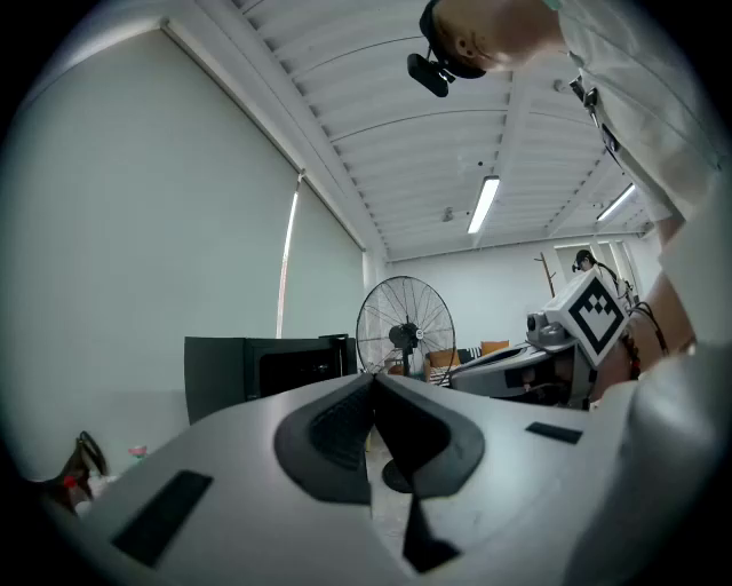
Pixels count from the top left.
Query: Identify whichever of the spot at pixel (487, 206) and the spot at pixel (286, 343) lies farther from the camera.
Result: The spot at pixel (487, 206) is farther.
Query: For the spot at pixel (224, 324) and the spot at pixel (520, 290), which is farther from the camera?
Result: It's the spot at pixel (520, 290).
Query: What's the z-distance of the spot at pixel (512, 197) from the camera? Use m.
Result: The spot at pixel (512, 197) sits about 2.11 m away.
Query: Please report the distance between the lens and the spot at pixel (418, 189). Use m.
Result: That's 2.20 m.
Query: If I'm looking through this camera, how far away is the spot at pixel (499, 267)? Use m.
Result: About 3.18 m from the camera.
Query: Distance of the spot at pixel (418, 189) relative to the spot at pixel (520, 290)? Use m.
Result: My estimate is 2.98 m.
